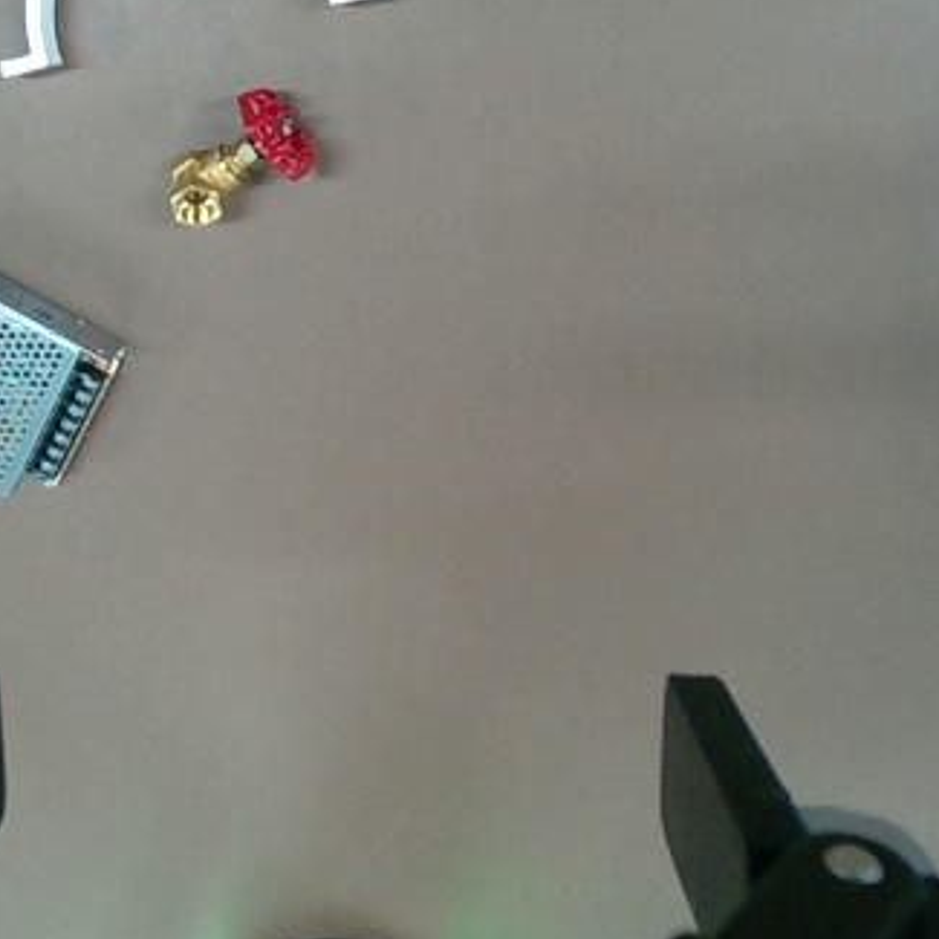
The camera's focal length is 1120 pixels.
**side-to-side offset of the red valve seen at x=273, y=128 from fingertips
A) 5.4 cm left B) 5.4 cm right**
A) 5.4 cm left

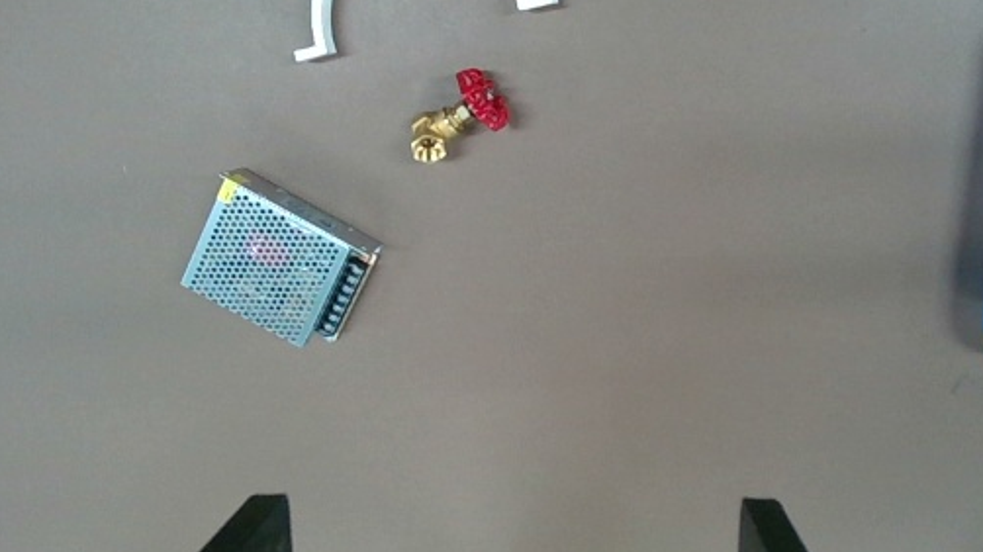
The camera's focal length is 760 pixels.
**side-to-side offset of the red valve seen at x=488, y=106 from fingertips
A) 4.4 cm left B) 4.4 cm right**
A) 4.4 cm left

